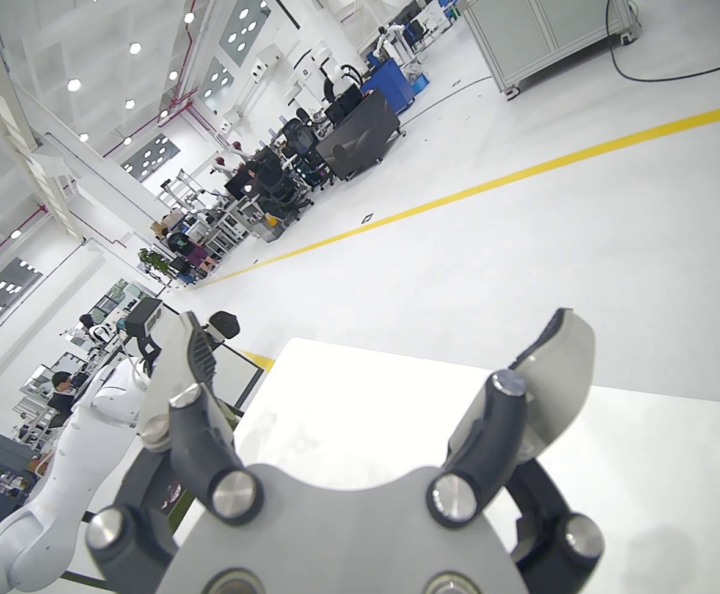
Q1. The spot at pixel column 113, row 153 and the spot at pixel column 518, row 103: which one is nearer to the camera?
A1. Should be the spot at pixel column 518, row 103.

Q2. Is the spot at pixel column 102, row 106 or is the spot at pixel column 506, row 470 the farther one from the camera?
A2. That would be the spot at pixel column 102, row 106.

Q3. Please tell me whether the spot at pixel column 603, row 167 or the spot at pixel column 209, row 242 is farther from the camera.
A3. The spot at pixel column 209, row 242 sits farther back.

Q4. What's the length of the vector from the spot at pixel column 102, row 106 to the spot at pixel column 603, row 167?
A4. Close to 29.1 feet.

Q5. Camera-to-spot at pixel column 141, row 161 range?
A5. Approximately 22.1 feet.

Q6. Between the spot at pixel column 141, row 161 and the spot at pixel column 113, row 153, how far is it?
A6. They're about 2.2 feet apart.

